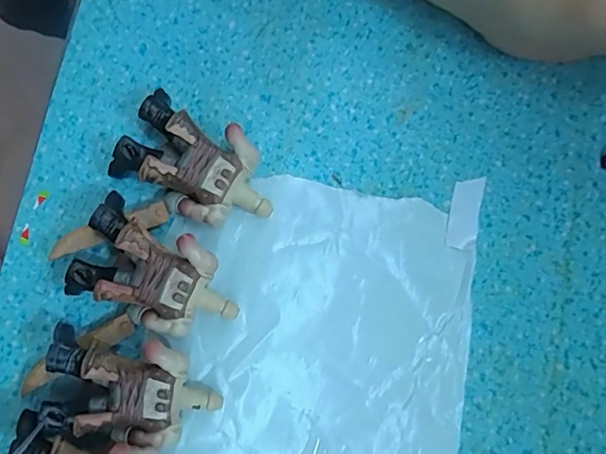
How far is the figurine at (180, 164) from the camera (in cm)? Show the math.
Edges: (122, 136), (271, 213)
Physical size ≈ 6.2 cm
Size in the image = √((271 - 122)² + (213 - 136)²) = 168 px
Focal length ≈ 520 px
Depth = focal length × physical size / size in the image = 520 × 6.2 / 168 = 19.2 cm
